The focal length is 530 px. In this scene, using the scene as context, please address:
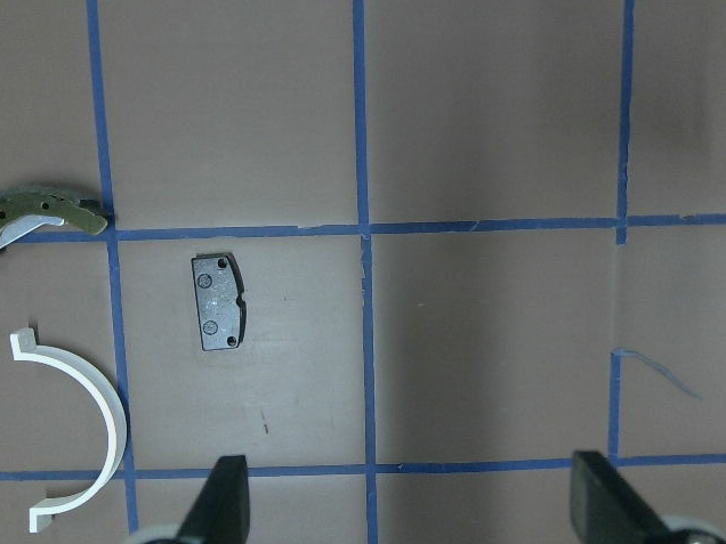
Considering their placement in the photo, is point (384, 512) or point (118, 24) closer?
point (118, 24)

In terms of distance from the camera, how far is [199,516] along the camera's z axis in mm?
113

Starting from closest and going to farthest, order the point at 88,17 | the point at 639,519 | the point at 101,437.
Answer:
1. the point at 639,519
2. the point at 88,17
3. the point at 101,437

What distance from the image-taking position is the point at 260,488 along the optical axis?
53.0 cm

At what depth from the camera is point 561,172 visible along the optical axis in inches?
19.40

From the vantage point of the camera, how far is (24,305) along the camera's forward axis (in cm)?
50.9

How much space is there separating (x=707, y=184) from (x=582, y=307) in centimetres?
16.2

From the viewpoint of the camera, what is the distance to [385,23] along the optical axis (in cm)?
47.8

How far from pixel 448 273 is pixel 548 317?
0.349 ft

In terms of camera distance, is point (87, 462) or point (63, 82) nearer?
point (63, 82)

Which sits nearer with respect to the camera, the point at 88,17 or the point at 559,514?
the point at 88,17

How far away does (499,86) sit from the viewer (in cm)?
48.4

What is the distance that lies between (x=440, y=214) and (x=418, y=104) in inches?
4.07

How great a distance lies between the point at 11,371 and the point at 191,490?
0.692 ft

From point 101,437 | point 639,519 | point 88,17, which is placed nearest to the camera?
point 639,519

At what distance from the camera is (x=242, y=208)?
0.498m

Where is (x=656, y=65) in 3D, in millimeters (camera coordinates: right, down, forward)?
(268, -189, 481)

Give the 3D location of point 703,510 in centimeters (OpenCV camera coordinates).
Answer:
(34.5, 24.2, 53.0)

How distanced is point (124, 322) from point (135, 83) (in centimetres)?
22.3

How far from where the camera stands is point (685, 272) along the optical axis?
1.649 ft

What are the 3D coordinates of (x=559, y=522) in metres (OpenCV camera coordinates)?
(0.199, 0.254, 0.532)

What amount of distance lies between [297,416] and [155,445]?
5.67 inches

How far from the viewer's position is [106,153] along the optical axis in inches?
19.38
